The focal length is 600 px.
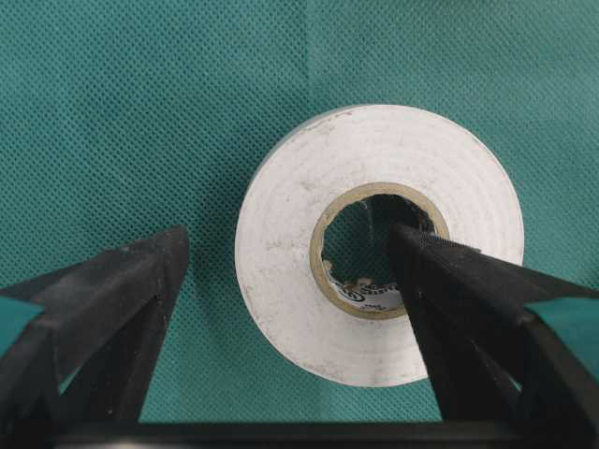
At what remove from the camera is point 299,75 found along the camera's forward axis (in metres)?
0.161

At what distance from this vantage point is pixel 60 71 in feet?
0.520

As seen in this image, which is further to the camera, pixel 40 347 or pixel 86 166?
pixel 86 166

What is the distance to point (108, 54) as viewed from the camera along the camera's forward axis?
158mm

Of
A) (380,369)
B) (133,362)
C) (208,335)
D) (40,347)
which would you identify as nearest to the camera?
(40,347)

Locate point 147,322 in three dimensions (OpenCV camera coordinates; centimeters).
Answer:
(-3.4, 2.4, 14.0)

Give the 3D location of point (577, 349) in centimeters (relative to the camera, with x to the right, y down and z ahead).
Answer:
(4.3, 1.9, 8.8)

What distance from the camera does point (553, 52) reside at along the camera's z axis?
163 mm

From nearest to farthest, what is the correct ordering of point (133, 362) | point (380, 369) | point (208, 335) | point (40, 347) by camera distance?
point (40, 347) → point (133, 362) → point (380, 369) → point (208, 335)

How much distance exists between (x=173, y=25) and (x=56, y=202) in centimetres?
5.8

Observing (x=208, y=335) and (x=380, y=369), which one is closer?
(x=380, y=369)

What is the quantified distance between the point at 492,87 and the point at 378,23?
1.43 inches

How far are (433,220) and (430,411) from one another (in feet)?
0.249

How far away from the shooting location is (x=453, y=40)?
16.1 cm

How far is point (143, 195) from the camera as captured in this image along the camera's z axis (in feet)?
0.545

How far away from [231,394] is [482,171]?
3.89 inches

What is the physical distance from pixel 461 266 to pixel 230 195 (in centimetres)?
7.1

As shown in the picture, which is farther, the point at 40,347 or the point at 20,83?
the point at 20,83

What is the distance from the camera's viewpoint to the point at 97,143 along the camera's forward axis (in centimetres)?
16.3

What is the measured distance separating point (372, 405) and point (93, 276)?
0.101 metres

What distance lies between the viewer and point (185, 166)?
165mm

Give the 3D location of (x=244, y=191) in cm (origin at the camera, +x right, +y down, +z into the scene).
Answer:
(-1.3, -0.8, 16.7)

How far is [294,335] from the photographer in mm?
149
